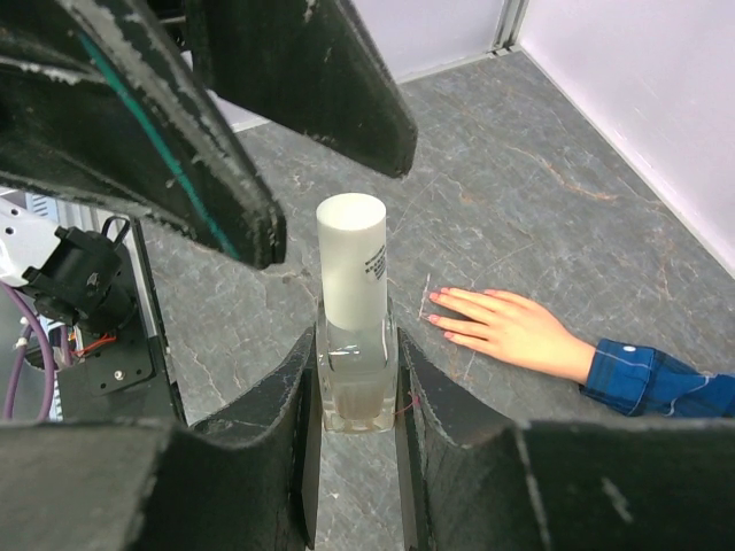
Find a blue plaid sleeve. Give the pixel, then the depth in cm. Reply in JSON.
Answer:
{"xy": [649, 379], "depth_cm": 45.4}

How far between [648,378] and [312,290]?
383mm

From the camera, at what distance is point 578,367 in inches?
19.03

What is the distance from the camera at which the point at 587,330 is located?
1.797 feet

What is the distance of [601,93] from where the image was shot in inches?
27.97

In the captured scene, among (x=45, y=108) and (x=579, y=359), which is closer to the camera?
(x=45, y=108)

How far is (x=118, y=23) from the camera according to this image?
0.214 ft

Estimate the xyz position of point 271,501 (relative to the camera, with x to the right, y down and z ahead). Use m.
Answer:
(-0.013, 0.030, 0.060)

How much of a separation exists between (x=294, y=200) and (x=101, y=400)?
34.3 cm

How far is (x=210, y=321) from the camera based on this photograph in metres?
0.548

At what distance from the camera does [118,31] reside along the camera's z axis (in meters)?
0.065

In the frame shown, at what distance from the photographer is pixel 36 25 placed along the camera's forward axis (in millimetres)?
74

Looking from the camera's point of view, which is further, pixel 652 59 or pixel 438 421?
pixel 652 59

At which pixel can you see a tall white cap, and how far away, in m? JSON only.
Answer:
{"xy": [353, 258], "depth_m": 0.097}

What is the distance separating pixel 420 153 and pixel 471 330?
0.299 meters

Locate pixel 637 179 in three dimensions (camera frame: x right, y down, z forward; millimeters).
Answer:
(406, -144, 664)

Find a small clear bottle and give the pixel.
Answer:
[356, 373]

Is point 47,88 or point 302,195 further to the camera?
point 302,195

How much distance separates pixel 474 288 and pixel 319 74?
495 millimetres

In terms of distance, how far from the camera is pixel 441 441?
0.068 meters
